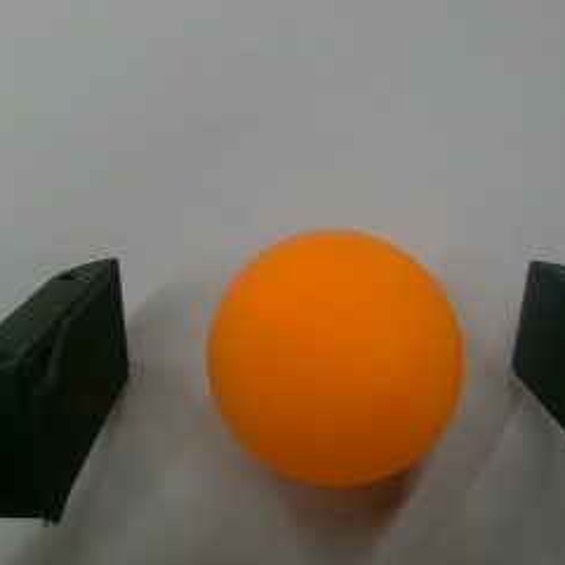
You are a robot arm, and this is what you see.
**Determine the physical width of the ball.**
roughly 3.7 centimeters

